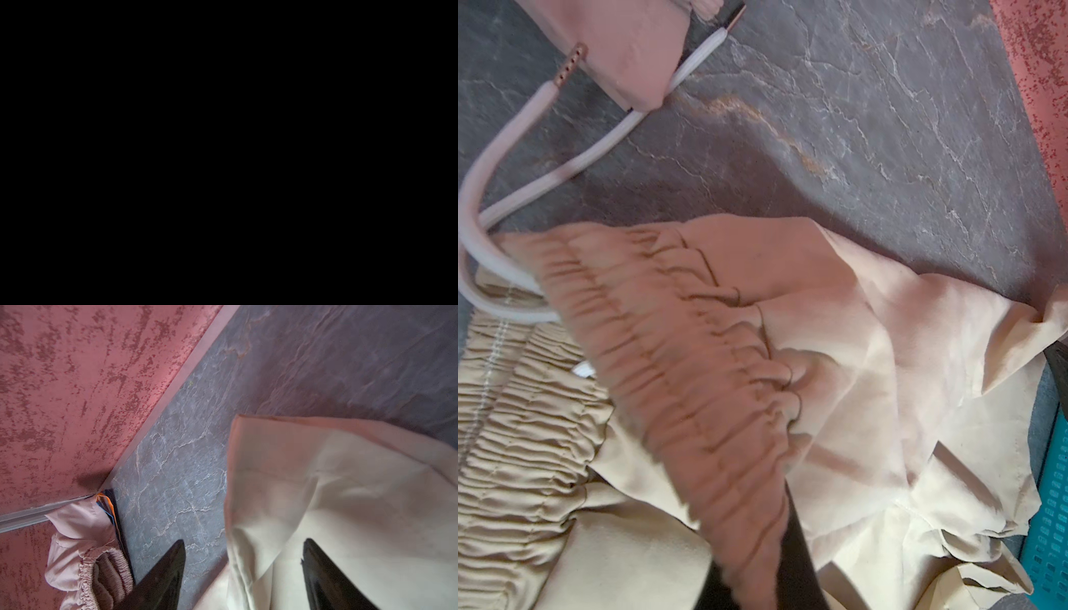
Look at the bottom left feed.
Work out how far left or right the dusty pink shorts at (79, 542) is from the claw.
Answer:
Just about 0.325 m to the left.
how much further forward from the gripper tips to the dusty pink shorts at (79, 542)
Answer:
Still 0.174 m.
